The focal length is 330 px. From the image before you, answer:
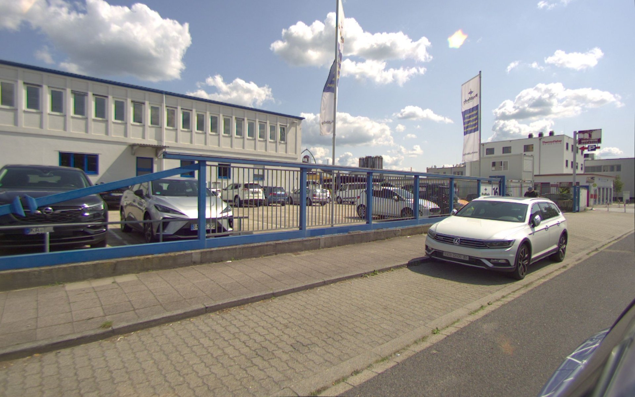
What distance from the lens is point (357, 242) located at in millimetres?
8648

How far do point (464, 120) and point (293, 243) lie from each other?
552 inches

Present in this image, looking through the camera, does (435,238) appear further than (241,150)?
No

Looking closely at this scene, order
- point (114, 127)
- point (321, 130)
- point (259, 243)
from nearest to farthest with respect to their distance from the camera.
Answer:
point (259, 243), point (321, 130), point (114, 127)

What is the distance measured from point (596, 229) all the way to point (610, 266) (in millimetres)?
9689

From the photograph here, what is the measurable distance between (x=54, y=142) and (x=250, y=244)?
63.4 feet

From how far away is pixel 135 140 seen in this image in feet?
72.1

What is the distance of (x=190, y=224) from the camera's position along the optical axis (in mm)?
6752

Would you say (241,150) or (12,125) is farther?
(241,150)

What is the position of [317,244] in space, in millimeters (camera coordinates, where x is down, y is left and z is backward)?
(1135, -87, -7755)

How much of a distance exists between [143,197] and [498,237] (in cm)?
744

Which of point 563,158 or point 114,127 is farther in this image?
point 563,158

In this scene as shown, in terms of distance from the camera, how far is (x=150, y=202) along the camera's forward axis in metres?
6.96

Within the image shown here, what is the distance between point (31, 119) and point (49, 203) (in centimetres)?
1900

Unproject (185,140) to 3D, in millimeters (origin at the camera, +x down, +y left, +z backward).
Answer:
(-3839, 9358, -24106)

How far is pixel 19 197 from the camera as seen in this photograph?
447cm

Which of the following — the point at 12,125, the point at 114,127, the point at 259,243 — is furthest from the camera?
the point at 114,127

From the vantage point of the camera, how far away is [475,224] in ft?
21.4

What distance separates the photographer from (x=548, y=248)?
7.10 m

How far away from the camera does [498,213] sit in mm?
8122

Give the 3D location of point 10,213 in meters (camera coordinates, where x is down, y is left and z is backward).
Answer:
(0.24, 4.14, -4.48)

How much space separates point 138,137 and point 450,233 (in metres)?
21.8

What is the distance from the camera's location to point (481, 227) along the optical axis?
6346mm
